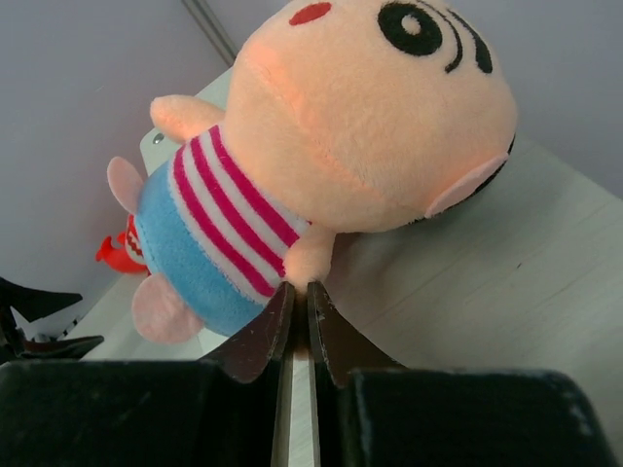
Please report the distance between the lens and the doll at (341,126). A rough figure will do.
Approximately 119 millimeters
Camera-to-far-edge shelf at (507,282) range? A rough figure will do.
Approximately 156 millimeters
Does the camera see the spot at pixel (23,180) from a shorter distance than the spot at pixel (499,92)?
No
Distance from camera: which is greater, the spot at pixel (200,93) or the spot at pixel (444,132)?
The spot at pixel (200,93)
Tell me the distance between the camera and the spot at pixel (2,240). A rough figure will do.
Approximately 694 millimeters
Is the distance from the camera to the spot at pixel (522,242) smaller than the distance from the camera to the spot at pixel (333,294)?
Yes
